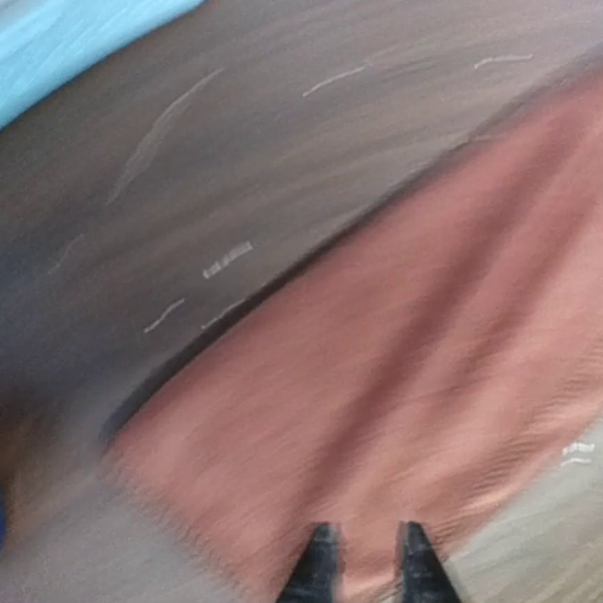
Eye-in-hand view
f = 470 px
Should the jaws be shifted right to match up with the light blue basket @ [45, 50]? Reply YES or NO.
NO
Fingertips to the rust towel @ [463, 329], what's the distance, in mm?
120 millimeters
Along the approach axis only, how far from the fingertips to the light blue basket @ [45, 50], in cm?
10.0 centimeters
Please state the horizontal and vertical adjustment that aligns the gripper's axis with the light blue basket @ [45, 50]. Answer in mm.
left: 126 millimeters, then up: 120 millimeters
